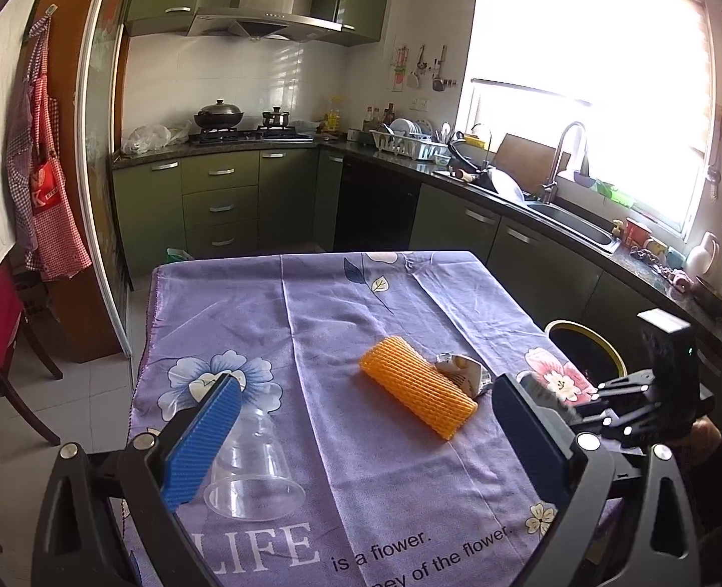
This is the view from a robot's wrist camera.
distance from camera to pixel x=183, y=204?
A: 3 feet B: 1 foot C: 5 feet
C
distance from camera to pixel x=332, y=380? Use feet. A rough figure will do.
1 foot
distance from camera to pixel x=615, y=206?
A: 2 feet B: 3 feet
B
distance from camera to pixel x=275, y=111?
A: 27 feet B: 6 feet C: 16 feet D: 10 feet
B
